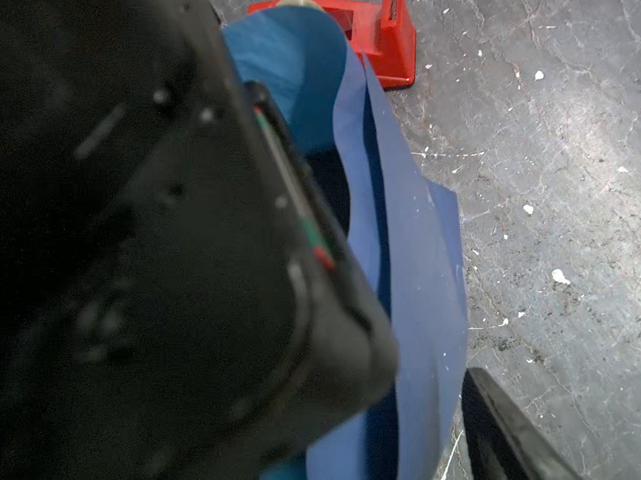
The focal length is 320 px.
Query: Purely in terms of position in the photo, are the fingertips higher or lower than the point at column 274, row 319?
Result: lower
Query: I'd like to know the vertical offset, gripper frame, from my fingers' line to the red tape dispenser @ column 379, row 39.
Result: 9.0 centimeters up
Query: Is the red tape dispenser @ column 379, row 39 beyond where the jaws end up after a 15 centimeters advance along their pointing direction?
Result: yes
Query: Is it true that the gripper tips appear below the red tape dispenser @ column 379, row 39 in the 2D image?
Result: yes
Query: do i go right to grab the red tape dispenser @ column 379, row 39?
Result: yes
